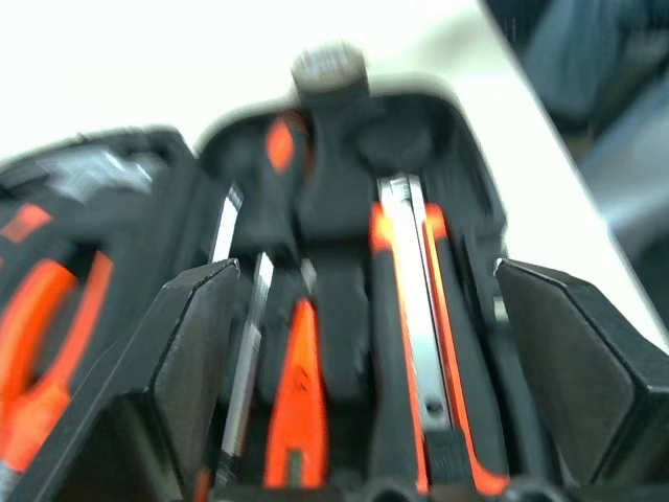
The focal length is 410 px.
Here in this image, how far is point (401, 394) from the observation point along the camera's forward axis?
5.18 inches

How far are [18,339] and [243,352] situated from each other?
10.1cm

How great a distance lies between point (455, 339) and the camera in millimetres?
138

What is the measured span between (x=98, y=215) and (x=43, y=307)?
0.173 feet

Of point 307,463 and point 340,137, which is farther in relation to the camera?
point 340,137

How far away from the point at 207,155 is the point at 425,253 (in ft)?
0.438

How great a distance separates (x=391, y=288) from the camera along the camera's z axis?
15.3 cm

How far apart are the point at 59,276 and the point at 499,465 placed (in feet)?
0.639

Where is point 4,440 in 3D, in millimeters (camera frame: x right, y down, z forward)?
(-118, 67, 144)

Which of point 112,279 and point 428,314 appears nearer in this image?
point 428,314

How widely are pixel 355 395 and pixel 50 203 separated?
200 millimetres

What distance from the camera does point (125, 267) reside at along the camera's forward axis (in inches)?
6.98

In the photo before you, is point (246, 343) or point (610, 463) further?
point (246, 343)

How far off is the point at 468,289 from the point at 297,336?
64mm

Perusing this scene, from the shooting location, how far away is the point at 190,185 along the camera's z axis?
8.13 inches

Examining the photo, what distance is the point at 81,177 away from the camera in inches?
9.17

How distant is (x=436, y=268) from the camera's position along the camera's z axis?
0.154 m

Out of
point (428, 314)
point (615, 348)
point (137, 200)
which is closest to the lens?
point (615, 348)

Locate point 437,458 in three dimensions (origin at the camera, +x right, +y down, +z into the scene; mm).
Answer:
(29, 59, 118)

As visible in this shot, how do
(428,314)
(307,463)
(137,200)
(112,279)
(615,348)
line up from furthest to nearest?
(137,200), (112,279), (428,314), (307,463), (615,348)

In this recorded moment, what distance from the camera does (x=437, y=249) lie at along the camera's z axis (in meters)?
0.159

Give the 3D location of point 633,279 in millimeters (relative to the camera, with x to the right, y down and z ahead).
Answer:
(115, 10, 157)

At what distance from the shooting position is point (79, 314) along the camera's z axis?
177 mm
